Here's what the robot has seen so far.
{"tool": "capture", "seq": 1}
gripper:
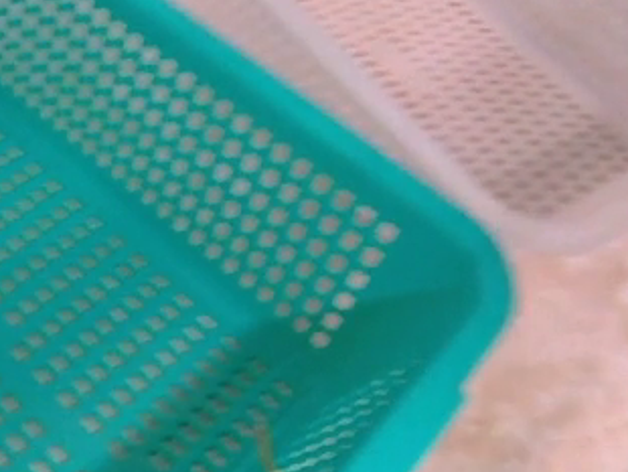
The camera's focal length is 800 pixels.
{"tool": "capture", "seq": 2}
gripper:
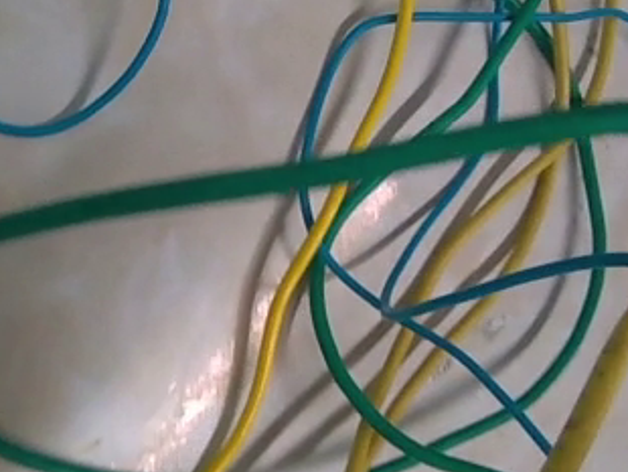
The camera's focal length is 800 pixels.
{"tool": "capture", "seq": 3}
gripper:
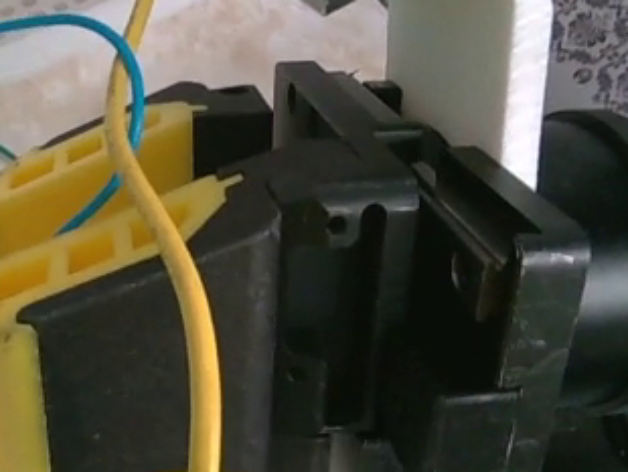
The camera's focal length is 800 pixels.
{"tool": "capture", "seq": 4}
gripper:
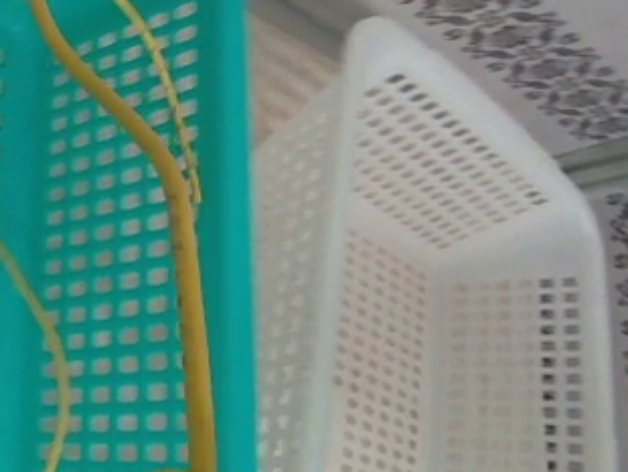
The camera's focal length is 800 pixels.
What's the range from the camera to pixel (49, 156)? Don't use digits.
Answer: thirteen inches
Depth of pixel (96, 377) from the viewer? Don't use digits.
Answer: twelve inches
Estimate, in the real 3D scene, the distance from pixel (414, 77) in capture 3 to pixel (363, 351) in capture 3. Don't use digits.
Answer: two inches
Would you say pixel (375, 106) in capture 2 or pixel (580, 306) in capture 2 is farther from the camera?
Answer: pixel (580, 306) in capture 2
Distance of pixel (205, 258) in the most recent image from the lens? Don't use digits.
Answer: eleven inches
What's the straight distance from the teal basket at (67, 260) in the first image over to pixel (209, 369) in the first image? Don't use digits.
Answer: three inches
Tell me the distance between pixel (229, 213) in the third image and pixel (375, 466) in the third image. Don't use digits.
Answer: two inches
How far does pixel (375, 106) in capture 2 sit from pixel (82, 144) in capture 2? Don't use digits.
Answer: two inches
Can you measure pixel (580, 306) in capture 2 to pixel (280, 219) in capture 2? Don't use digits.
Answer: three inches
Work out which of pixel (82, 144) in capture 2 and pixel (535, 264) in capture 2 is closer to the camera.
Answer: pixel (82, 144) in capture 2
